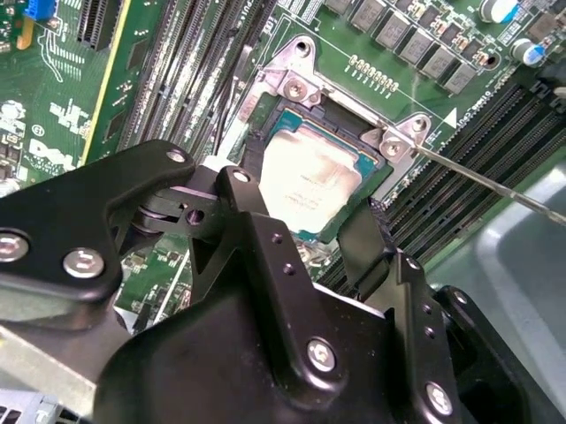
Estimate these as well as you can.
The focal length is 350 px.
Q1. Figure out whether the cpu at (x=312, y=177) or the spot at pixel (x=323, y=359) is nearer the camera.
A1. The spot at pixel (x=323, y=359) is closer.

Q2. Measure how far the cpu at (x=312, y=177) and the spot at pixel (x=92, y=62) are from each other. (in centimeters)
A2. Close to 9.8 cm.

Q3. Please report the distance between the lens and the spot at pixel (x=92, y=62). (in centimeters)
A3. 13.5 cm from the camera.

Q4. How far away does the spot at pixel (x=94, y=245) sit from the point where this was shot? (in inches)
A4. Somewhere near 2.6 in.

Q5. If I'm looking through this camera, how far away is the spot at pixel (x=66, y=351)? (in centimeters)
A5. 5.6 cm from the camera.

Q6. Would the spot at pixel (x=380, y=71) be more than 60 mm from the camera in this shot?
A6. Yes.

